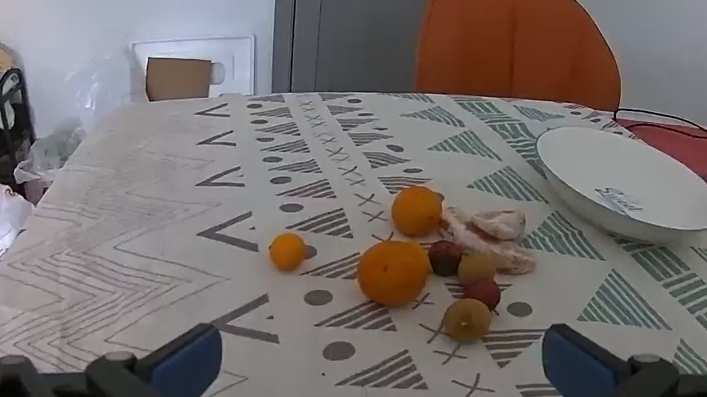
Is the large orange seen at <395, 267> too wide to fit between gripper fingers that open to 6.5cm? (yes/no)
No.

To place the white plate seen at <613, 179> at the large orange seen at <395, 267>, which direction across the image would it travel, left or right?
left

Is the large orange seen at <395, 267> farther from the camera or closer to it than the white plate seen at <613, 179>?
closer

